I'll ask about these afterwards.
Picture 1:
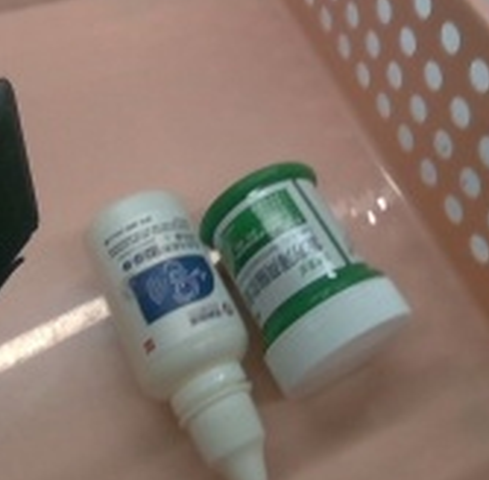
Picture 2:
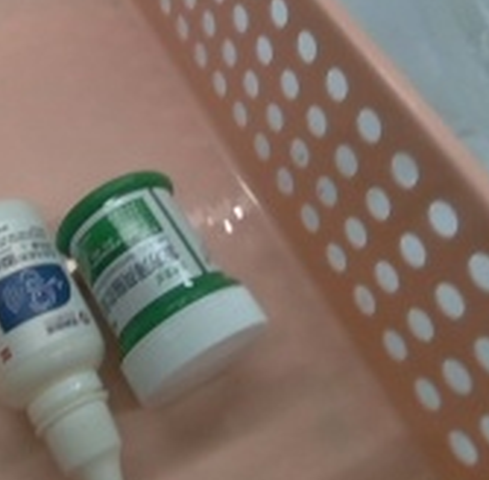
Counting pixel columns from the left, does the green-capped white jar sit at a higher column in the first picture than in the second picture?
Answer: yes
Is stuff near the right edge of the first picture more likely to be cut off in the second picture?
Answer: no
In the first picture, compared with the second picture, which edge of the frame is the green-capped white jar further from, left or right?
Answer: left
